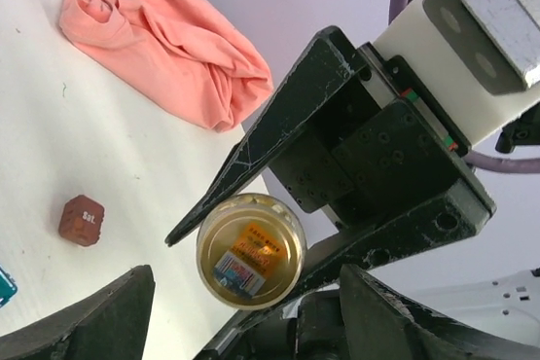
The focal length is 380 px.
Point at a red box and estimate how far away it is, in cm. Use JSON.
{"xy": [84, 214], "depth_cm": 31.8}
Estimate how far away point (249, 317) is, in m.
0.189
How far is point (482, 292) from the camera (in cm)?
38.4
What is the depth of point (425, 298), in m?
0.411
